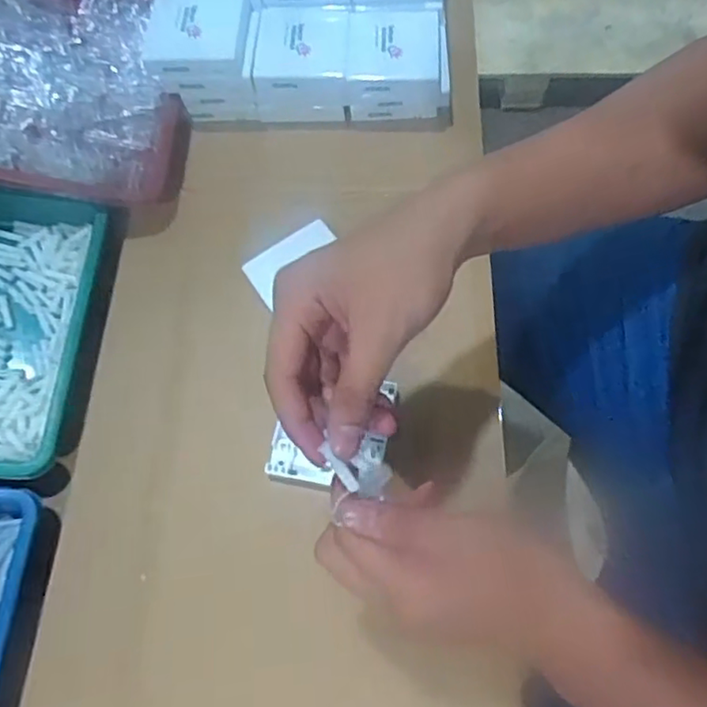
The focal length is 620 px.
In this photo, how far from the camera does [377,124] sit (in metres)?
0.595

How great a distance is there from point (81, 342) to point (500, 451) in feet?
1.140

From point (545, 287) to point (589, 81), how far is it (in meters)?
1.142

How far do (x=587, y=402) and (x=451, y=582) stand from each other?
0.238 metres

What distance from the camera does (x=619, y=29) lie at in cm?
141.9

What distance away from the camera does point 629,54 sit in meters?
1.395

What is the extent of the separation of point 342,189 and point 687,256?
0.991 ft

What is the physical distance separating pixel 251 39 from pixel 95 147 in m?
0.176

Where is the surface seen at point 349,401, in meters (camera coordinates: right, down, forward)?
(-0.001, 0.022, 0.305)

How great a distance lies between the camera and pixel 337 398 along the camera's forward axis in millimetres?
307

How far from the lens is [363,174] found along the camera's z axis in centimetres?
57.5

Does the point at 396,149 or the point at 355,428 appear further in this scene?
the point at 396,149

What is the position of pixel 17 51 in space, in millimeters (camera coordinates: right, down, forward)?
(-303, -275, 554)

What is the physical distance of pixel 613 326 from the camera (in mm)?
472

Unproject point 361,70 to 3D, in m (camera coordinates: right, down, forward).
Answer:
(0.008, -0.258, 0.540)

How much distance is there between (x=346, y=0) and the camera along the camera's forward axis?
56.3 centimetres

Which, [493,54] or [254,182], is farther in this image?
[493,54]

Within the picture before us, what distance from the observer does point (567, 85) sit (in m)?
1.398

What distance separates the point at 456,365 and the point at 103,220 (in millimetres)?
328

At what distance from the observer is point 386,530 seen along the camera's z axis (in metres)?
0.311

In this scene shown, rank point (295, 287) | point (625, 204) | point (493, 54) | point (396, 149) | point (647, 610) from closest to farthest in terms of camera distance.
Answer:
point (295, 287) → point (625, 204) → point (647, 610) → point (396, 149) → point (493, 54)

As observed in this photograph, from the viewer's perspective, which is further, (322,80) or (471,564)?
(322,80)

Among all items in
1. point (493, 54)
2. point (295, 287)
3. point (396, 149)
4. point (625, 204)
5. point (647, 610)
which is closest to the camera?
point (295, 287)
